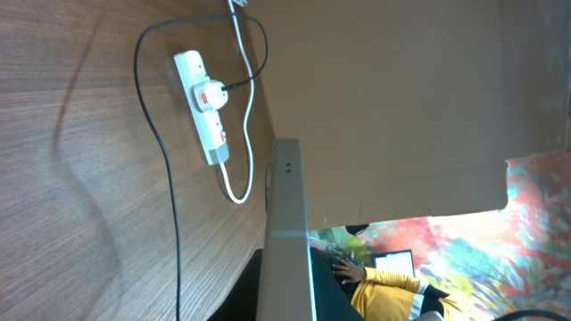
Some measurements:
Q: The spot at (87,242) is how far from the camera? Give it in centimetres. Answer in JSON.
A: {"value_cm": 29.8}
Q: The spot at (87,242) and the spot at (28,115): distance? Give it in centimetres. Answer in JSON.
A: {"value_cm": 13.5}
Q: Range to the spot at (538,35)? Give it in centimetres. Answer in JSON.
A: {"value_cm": 70.3}
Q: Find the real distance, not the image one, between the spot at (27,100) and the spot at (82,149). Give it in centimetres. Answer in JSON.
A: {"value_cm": 6.5}
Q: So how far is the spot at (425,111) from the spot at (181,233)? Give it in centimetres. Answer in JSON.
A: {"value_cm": 70.9}
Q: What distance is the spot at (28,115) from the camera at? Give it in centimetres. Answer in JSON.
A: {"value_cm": 26.3}
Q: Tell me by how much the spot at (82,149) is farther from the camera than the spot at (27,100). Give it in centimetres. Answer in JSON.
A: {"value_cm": 4.3}
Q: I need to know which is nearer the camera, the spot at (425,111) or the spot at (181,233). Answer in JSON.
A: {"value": "spot at (181,233)"}
